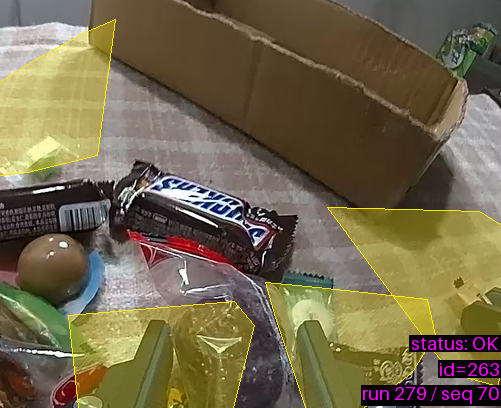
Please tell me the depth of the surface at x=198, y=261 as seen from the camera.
approximately 12.2 cm
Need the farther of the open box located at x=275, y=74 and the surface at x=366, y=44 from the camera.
the surface at x=366, y=44
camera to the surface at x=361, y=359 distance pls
approximately 13.5 cm
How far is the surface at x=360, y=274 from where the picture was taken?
approximately 18.3 cm
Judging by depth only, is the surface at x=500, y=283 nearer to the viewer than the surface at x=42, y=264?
nope
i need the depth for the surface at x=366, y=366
approximately 13.3 cm
